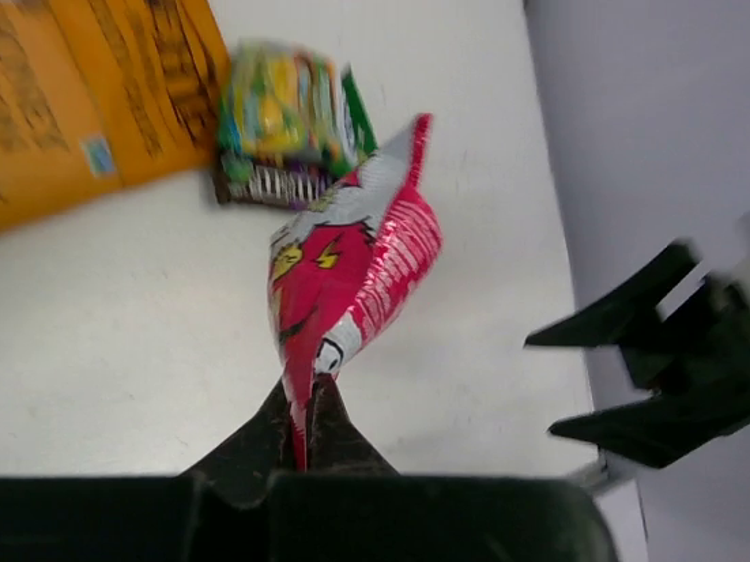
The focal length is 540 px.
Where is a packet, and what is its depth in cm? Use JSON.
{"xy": [350, 259], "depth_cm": 11.7}
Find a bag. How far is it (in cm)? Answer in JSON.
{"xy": [48, 105], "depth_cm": 35.2}
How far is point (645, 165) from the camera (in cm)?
67.8
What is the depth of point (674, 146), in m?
0.65
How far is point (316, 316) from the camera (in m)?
0.11
